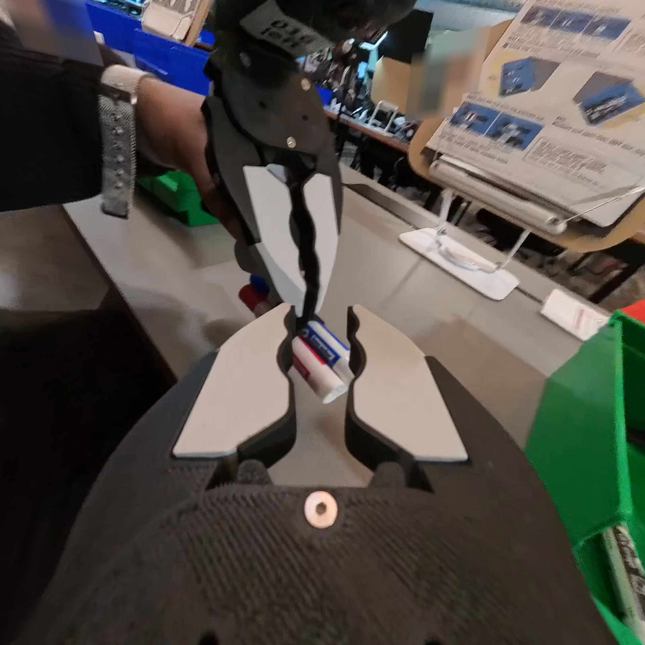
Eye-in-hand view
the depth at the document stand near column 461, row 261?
The depth is 52.4 cm.
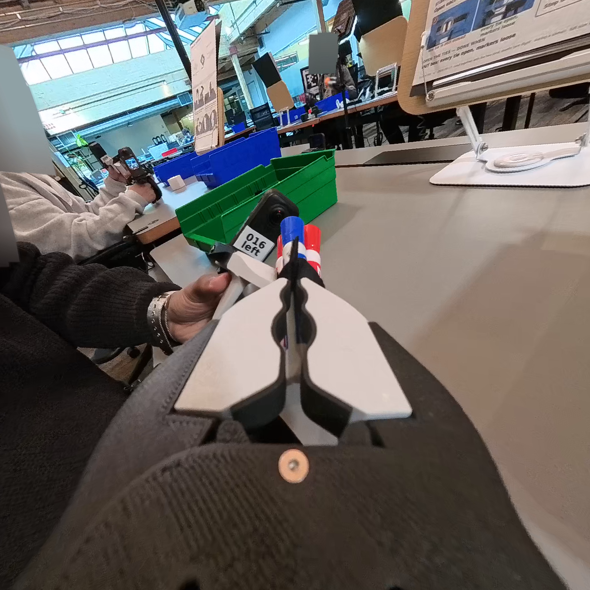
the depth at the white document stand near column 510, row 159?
The depth is 42.1 cm.
